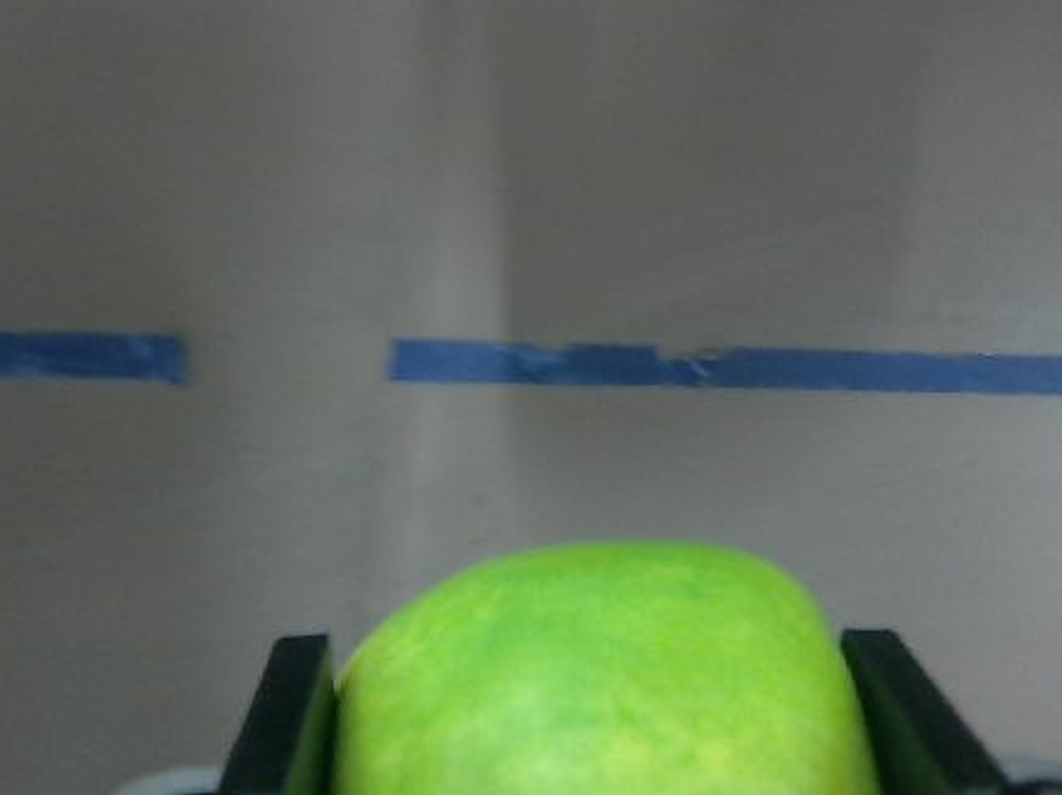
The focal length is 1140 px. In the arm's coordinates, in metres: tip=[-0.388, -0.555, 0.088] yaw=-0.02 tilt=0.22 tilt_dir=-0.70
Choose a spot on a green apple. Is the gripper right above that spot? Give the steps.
Green apple: at (594, 698)
Going straight down, the gripper lands at: (582, 680)
Gap right in the image: about -0.003 m
Gap up in the image: about 0.010 m
Image right, in the arm's axes = (cos(yaw), sin(yaw)) = (cos(-0.02), sin(-0.02)) = (1.000, -0.020)
Image up, in the arm's axes = (-sin(yaw), cos(yaw)) = (0.020, 1.000)
Move = gap right * image right + gap up * image up = -0.003 * (1.000, -0.020) + 0.010 * (0.020, 1.000) = (-0.003, 0.010) m
New position = tip + move = (-0.388, -0.555) + (-0.003, 0.010) = (-0.391, -0.545) m
Distance to move = sqrt((-0.003)^2 + 0.010^2) = 0.010 m
Lined up (within 0.02 m)? 0.010 < 0.02, so yes
